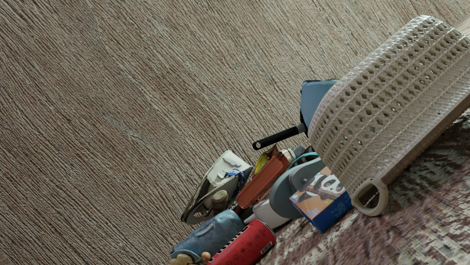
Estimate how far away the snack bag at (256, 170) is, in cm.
109.0
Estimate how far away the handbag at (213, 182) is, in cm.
111.2
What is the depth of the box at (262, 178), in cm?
93.6
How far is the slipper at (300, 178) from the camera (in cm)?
88.5
